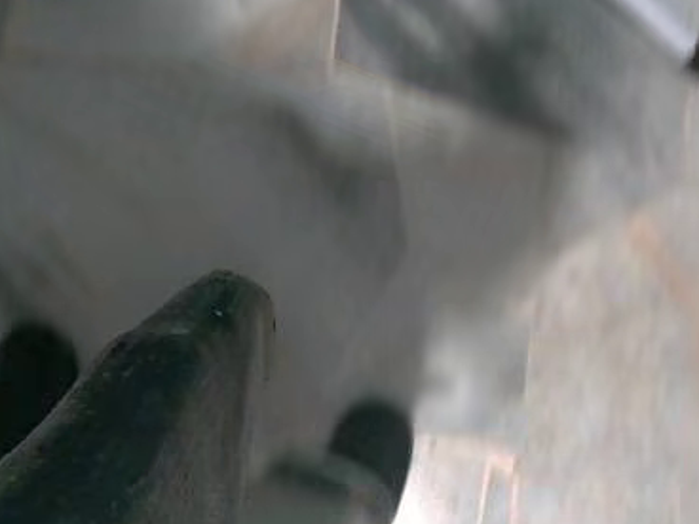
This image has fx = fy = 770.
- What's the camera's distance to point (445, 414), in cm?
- The camera is 65.6 centimetres from point (445, 414).
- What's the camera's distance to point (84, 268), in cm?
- The camera is 68.5 centimetres from point (84, 268).
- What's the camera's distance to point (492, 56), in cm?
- The camera is 68.7 centimetres from point (492, 56).
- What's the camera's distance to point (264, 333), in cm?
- The camera is 10.6 centimetres from point (264, 333).
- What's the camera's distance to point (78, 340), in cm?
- The camera is 67.6 centimetres from point (78, 340).
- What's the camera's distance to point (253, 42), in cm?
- The camera is 70.1 centimetres from point (253, 42).
